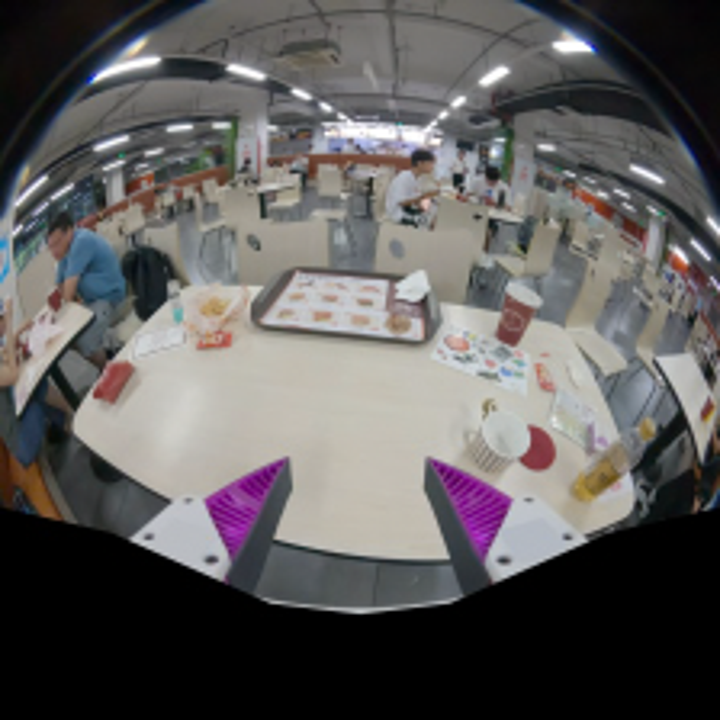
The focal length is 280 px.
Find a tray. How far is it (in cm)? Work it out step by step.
Location: (342, 303)
Edge pixels: (259, 295), (439, 312)
Size in pixels = √((439 - 259)² + (312 - 295)²) = 181 px
Physical size ≈ 42.0 cm
Depth = focal length × physical size / size in pixels = 280 × 42.0 / 181 = 65.0 cm
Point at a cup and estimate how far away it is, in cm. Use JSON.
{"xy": [519, 316], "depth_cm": 52.2}
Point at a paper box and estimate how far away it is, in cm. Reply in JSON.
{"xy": [213, 313], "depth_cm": 55.5}
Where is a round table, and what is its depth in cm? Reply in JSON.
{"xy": [323, 419], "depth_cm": 41.6}
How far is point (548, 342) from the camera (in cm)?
60.3
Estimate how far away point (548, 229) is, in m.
1.462
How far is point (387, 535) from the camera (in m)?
0.289
